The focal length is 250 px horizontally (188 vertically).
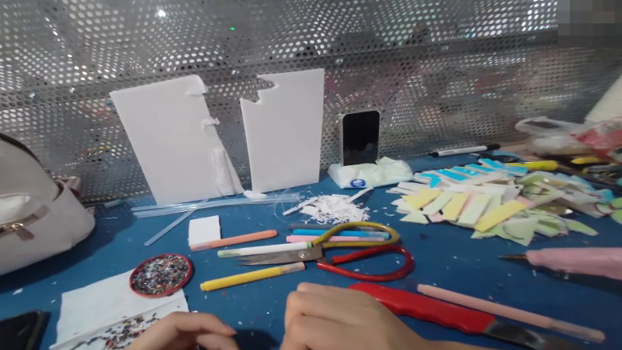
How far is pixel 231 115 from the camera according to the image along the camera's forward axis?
433 millimetres

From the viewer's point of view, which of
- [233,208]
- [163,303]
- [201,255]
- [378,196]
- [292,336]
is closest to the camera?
[292,336]

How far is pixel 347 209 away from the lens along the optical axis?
1.339 feet

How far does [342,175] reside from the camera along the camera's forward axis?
1.589ft

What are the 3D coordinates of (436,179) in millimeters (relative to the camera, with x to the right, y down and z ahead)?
(193, 12, 464)

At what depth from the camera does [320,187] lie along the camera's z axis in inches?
19.22

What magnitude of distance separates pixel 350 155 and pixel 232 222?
463 mm

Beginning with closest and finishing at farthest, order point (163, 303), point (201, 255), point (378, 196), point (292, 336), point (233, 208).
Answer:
point (292, 336) → point (163, 303) → point (201, 255) → point (233, 208) → point (378, 196)

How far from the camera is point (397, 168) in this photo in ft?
1.683

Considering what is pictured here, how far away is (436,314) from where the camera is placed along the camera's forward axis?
0.243 m

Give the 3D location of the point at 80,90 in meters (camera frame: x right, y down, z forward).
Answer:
(-0.338, -0.170, 0.312)

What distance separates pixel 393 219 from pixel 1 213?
0.505m

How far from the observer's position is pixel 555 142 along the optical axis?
58.9 centimetres

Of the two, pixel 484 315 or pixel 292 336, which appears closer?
pixel 292 336

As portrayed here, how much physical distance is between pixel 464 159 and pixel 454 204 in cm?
28.4

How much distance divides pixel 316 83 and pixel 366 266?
14.11 inches

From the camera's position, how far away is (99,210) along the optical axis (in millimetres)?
385

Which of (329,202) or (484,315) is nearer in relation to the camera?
(484,315)

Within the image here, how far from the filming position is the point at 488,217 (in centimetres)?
36.7

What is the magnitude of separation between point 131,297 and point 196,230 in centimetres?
13.9

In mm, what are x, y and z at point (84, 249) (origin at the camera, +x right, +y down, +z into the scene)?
(-337, 148, 296)

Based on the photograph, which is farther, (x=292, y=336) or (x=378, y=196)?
(x=378, y=196)

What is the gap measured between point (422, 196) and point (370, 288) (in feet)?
0.715
